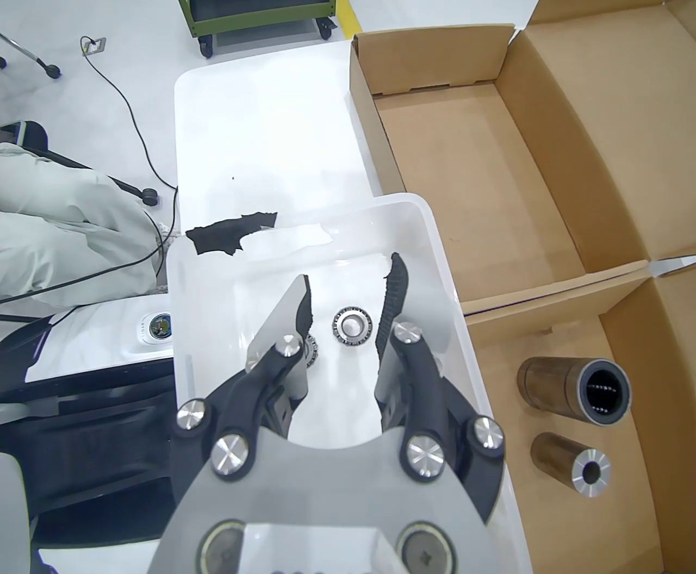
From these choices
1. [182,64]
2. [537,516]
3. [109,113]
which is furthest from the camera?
[182,64]

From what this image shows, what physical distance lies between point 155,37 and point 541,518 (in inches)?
81.08

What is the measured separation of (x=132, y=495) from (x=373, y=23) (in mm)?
1935

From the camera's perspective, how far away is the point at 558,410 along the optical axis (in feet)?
0.66

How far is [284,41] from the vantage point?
117.3 cm

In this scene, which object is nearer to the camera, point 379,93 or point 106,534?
point 379,93

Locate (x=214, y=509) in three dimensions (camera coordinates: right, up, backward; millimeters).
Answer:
(-25, -47, -49)

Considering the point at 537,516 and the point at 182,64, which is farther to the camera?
the point at 182,64

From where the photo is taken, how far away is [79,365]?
462mm

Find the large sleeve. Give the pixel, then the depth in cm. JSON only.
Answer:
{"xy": [573, 388], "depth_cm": 18.2}

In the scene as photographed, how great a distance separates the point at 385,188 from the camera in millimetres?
273

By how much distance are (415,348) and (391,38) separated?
0.35 metres

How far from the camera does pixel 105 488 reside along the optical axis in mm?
449

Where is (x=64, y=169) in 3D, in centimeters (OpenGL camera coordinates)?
(-53.9, 20.7, -47.1)

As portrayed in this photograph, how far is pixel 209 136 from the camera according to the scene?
1.066 ft

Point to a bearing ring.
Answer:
(352, 325)

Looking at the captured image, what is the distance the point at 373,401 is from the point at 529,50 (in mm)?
430

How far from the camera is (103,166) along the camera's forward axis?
985 millimetres

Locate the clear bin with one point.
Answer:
(431, 230)

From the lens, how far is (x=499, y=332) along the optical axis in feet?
0.74
